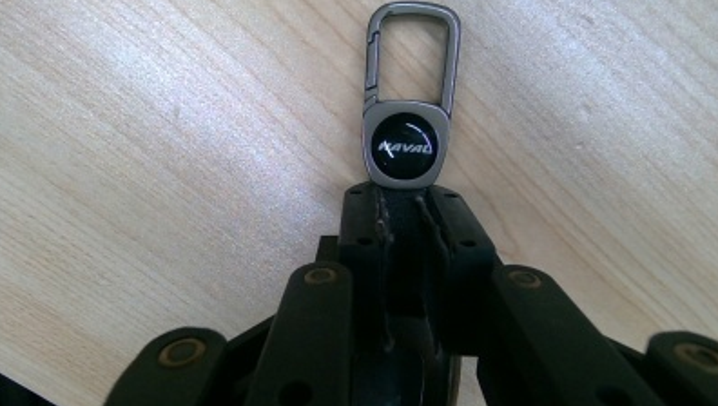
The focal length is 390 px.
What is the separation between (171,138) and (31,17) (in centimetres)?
4.1

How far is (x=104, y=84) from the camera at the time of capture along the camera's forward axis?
9.9 centimetres

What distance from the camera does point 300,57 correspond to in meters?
0.096

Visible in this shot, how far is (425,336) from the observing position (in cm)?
8.4

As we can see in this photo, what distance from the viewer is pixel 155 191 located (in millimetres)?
107

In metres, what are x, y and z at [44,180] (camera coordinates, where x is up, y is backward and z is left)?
(0.006, -0.107, 0.085)

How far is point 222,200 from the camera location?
10.7cm

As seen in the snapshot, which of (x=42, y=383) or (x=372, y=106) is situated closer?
(x=372, y=106)

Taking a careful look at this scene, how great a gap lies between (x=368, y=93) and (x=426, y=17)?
0.073ft

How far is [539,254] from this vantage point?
10.9 centimetres

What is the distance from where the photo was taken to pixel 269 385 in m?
0.050

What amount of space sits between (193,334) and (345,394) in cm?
3.0

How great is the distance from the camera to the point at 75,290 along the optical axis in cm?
11.6

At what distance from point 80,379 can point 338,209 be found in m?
0.101

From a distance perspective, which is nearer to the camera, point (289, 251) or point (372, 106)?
point (372, 106)

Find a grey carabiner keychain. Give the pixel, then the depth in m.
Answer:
[410, 122], 0.078 m

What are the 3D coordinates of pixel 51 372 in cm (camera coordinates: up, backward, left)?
(-5.4, -12.5, 9.7)

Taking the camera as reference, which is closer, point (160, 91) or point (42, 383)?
point (160, 91)
